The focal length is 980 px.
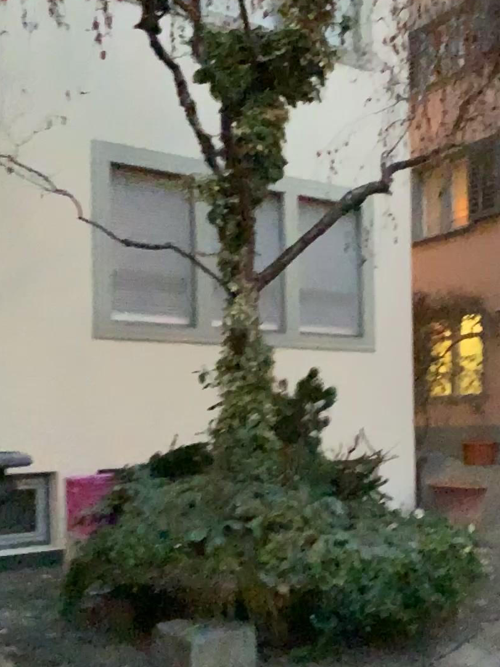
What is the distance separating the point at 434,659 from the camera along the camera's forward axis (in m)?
4.55

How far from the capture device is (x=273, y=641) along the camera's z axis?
186 inches

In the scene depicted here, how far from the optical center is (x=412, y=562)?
4.79 metres

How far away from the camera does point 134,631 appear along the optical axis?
487 cm

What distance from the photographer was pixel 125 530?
4.90 metres

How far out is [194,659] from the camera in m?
4.28

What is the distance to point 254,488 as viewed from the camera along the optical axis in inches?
190

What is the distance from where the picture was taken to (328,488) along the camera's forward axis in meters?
4.93
